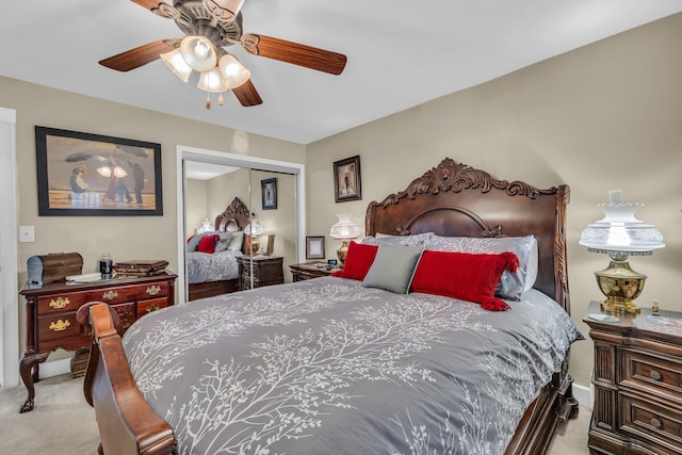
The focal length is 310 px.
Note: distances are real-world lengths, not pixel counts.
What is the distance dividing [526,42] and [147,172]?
3468 millimetres

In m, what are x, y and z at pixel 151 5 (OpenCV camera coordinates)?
(-0.81, -0.95, 1.33)

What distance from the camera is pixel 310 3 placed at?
1.72 meters

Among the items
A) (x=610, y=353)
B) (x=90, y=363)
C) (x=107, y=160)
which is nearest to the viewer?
(x=90, y=363)

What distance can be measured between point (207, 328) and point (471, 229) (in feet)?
7.03

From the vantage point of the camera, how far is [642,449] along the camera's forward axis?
5.02 ft

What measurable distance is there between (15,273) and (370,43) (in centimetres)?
328

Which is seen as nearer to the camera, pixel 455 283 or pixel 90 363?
pixel 90 363

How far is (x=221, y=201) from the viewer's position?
3801mm

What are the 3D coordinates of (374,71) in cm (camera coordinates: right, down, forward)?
(27, -124, 247)

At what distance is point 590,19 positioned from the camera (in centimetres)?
188

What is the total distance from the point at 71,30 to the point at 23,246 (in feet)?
5.88

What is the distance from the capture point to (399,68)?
2.43 m

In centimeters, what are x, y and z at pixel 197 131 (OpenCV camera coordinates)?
(-162, -109, 350)

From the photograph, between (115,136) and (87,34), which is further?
(115,136)

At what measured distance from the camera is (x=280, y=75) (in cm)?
251

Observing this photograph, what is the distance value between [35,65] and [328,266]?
3019mm

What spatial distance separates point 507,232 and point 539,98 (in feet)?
3.44

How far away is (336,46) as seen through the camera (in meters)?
2.12

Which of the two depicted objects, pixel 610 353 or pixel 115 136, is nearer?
pixel 610 353

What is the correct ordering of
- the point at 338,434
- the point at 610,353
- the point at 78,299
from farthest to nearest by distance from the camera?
the point at 78,299 > the point at 610,353 > the point at 338,434

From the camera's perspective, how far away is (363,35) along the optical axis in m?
2.02

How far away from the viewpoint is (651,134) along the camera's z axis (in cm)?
191
